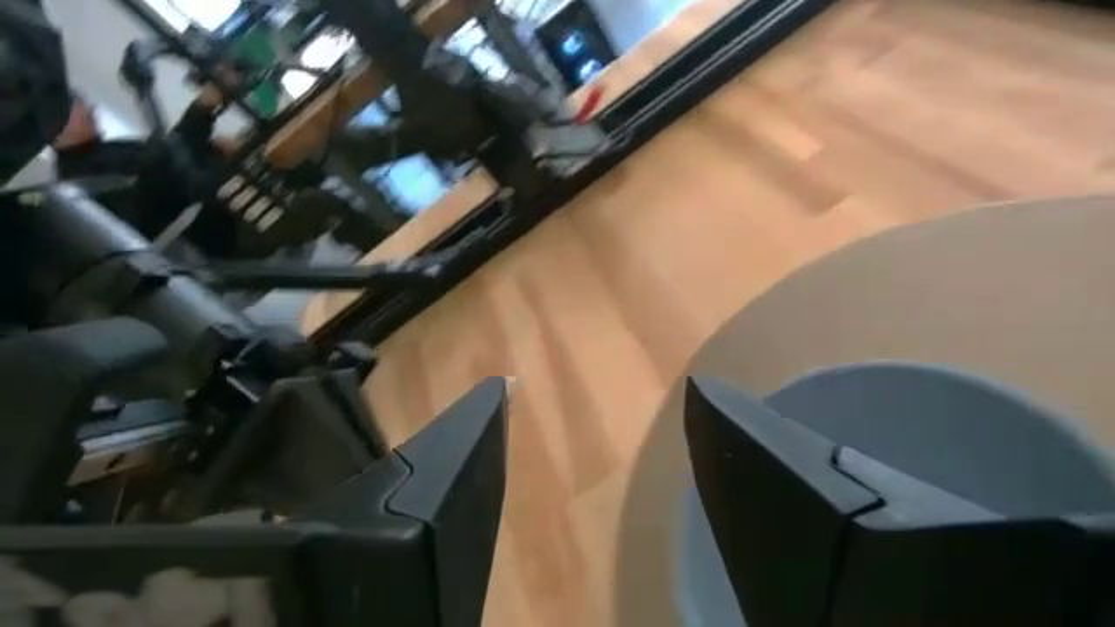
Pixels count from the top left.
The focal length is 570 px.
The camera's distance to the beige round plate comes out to 281mm.
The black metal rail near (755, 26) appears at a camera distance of 518mm.
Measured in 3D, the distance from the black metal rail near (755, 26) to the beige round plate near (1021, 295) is 350mm.
